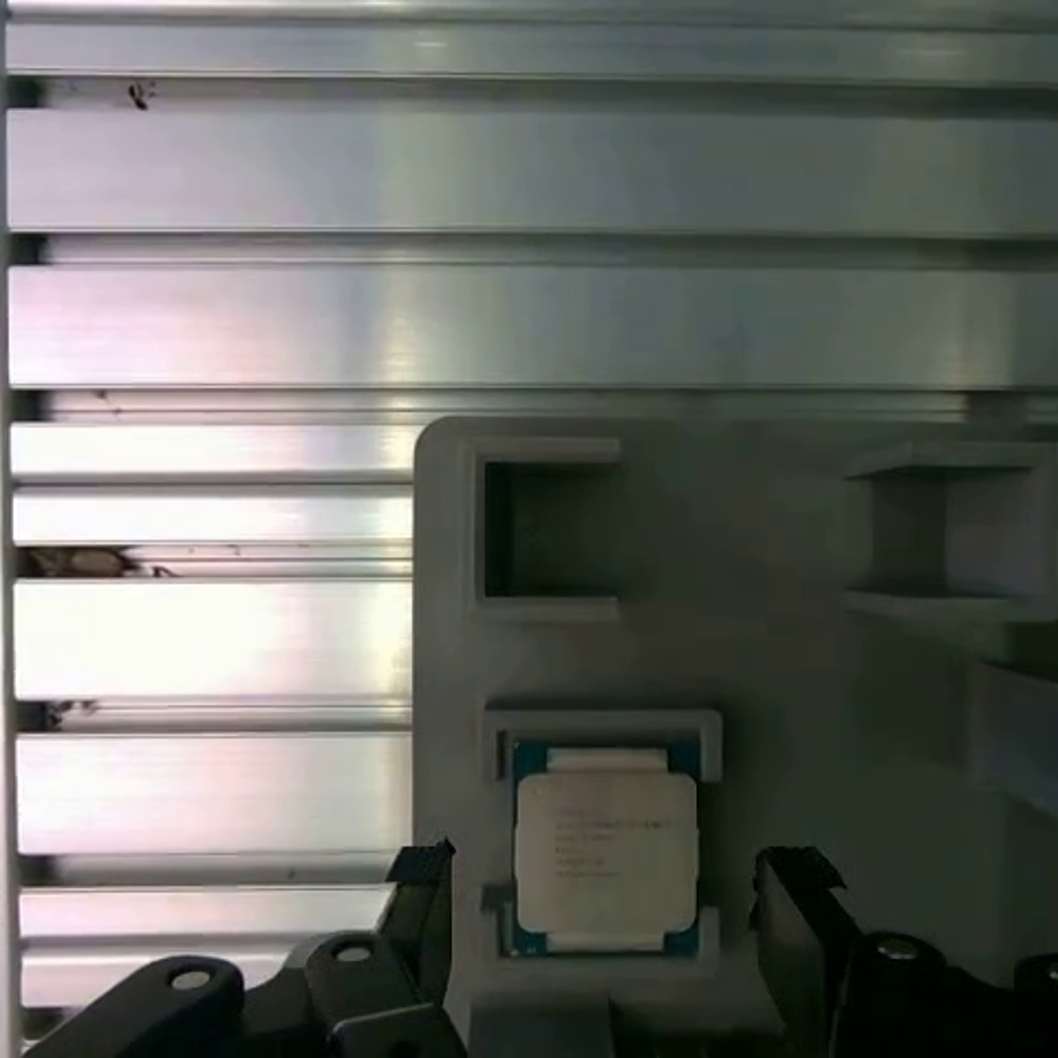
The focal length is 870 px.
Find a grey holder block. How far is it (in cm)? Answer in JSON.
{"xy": [964, 512], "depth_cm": 21.1}
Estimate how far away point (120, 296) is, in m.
0.220
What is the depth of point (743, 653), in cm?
22.0
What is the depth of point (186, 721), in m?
0.224
